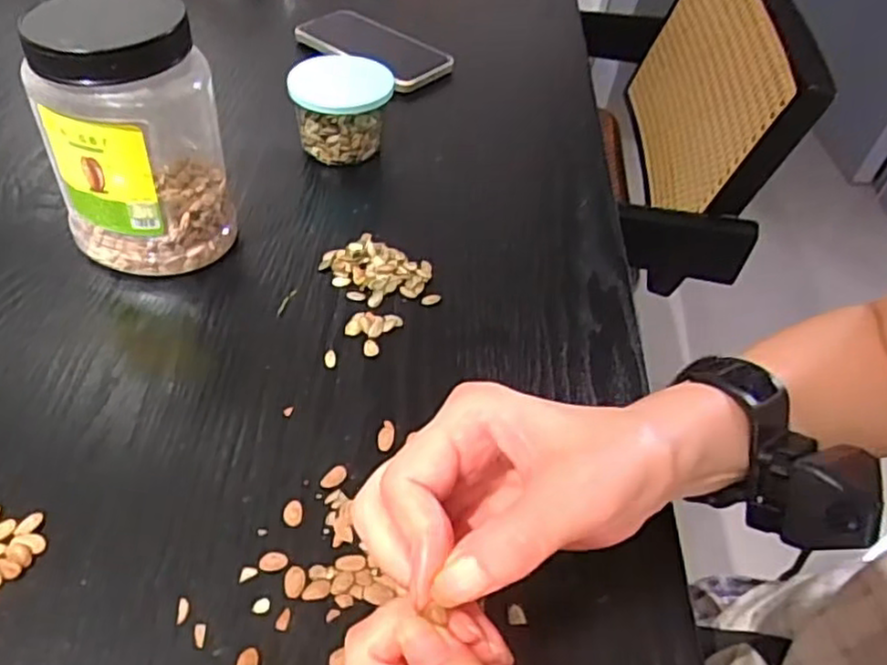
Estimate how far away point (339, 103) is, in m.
0.53
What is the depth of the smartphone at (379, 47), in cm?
69.8
